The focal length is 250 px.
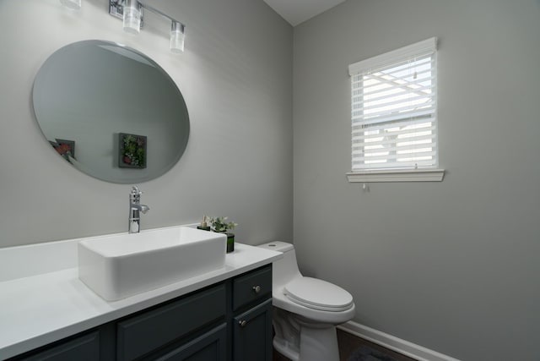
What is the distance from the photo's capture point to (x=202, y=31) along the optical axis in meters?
1.61

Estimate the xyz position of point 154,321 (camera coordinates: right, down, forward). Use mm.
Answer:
(-364, 446, 792)

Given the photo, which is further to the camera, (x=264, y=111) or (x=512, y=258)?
(x=264, y=111)

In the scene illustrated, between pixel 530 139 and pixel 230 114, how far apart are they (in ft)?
5.87

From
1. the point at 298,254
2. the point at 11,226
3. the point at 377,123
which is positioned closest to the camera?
the point at 11,226

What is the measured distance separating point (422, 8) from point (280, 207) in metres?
1.80

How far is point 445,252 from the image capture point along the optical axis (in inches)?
64.3

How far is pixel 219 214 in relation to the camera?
172 cm

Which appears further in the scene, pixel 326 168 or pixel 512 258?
pixel 326 168

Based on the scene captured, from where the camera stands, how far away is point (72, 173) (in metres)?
1.09

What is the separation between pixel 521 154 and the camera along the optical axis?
1.41 metres

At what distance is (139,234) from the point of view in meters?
1.18

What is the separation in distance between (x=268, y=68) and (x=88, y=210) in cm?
171

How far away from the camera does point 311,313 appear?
1.49 meters

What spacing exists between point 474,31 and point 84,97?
2.21m

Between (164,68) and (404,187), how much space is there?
1.74m

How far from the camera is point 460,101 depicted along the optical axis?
1586 mm

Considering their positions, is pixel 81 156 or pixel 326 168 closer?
pixel 81 156

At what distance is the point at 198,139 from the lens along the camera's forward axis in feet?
5.21

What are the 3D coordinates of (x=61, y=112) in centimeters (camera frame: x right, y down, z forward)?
(-88, -29, 106)

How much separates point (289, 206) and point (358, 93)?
114 centimetres

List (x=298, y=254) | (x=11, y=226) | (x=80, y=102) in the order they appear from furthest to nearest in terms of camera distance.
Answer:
(x=298, y=254) → (x=80, y=102) → (x=11, y=226)

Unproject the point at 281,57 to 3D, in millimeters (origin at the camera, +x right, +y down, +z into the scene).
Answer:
(105, -1134, 2305)
